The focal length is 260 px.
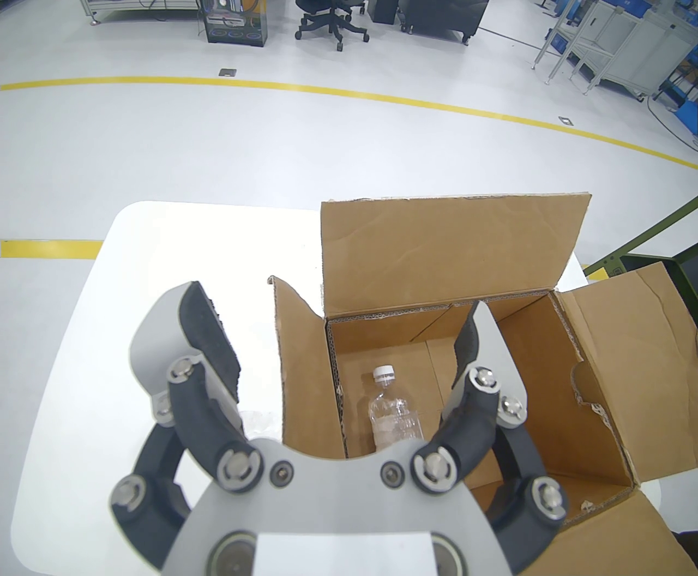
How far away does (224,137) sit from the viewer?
148.6 centimetres

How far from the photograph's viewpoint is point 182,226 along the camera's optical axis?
493mm

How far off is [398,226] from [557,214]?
0.613 ft

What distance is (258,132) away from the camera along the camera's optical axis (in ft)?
5.055

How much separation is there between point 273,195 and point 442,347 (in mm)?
1196

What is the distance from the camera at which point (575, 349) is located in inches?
12.02

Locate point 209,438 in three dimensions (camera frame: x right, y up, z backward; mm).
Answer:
(-34, -39, -66)

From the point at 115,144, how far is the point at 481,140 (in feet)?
7.735

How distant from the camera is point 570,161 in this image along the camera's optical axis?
1.932m

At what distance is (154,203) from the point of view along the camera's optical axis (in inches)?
19.94

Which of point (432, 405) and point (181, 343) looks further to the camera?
point (432, 405)

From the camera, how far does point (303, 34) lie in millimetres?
2198

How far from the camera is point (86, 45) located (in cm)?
179.2

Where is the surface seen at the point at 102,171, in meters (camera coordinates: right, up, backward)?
(-1.233, 0.618, -1.271)

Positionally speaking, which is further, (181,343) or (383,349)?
(383,349)

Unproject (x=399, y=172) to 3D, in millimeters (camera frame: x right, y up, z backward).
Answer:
(362, 712, -1562)

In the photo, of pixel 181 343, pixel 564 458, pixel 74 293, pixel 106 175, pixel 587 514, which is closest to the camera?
pixel 181 343

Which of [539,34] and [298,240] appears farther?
[539,34]

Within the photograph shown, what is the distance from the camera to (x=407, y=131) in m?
1.761

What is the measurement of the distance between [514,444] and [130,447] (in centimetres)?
45.6

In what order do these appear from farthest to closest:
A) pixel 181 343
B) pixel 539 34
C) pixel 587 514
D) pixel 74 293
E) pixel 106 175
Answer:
pixel 539 34, pixel 106 175, pixel 74 293, pixel 587 514, pixel 181 343

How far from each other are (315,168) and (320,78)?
1.002 meters

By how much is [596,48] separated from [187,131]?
4.243 m
